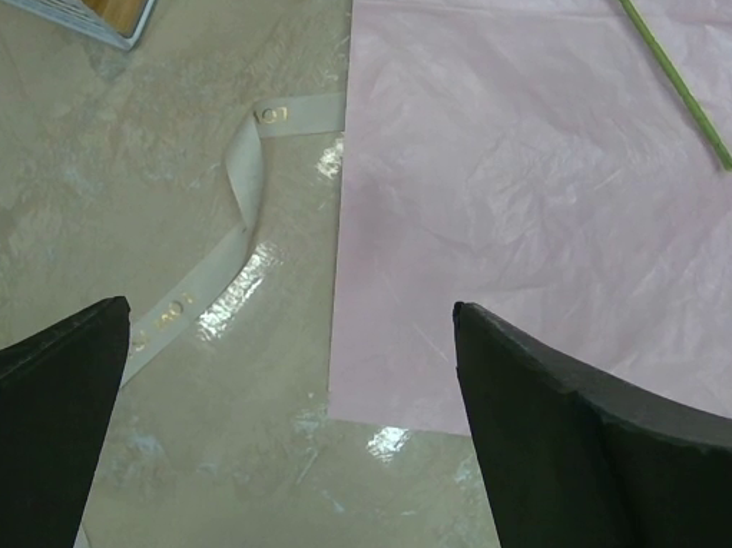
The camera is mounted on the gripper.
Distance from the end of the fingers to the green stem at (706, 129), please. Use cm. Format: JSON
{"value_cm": 31.6}
